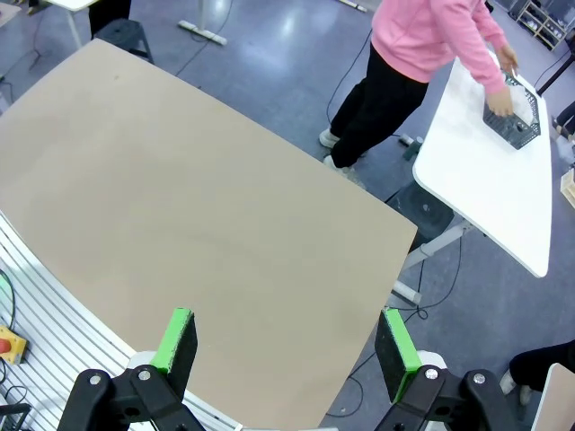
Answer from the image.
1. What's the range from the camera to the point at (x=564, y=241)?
around 211.8 centimetres
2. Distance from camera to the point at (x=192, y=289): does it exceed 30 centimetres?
yes
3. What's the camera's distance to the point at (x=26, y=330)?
around 61.1 centimetres
